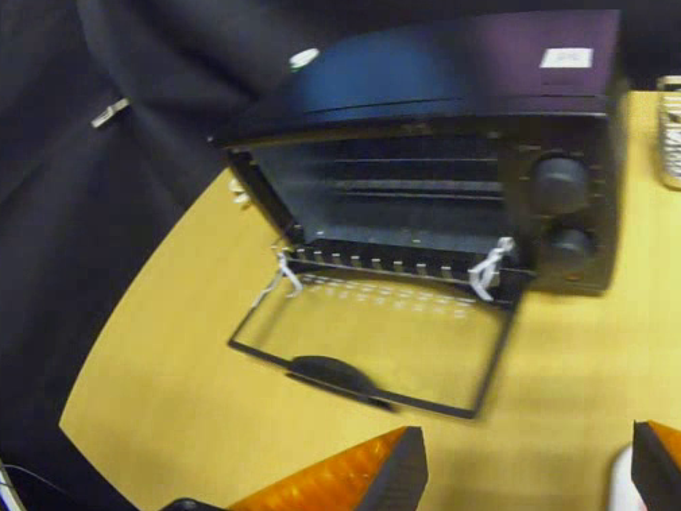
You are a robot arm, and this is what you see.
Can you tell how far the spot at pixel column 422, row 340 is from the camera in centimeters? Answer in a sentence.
In this image, the depth of the spot at pixel column 422, row 340 is roughly 37.0 cm.
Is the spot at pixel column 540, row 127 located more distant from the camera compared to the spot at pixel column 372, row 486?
Yes
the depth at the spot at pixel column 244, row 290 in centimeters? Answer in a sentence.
From the look of it, the spot at pixel column 244, row 290 is 53.3 cm from the camera.
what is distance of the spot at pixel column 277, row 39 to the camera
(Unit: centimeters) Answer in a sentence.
Relative to the camera, the spot at pixel column 277, row 39 sits at a depth of 81.2 cm.
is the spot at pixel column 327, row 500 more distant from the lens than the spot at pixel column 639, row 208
No
